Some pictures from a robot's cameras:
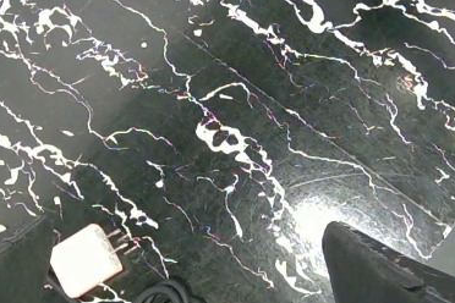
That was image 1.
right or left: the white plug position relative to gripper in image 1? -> Left
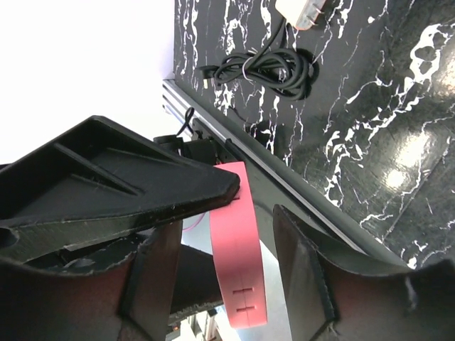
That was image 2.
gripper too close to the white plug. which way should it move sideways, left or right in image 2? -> Left
